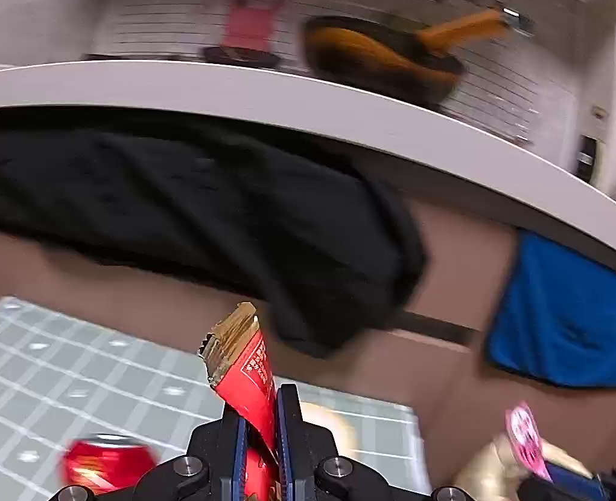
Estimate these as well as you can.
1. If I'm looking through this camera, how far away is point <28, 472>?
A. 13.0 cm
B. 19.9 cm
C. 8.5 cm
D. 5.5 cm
B. 19.9 cm
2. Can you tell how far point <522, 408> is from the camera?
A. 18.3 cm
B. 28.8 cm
A. 18.3 cm
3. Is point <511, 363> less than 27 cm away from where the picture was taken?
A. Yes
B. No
B. No
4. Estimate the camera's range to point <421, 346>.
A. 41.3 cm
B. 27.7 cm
A. 41.3 cm
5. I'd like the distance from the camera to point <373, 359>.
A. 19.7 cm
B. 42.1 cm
B. 42.1 cm
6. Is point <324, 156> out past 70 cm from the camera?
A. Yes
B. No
B. No
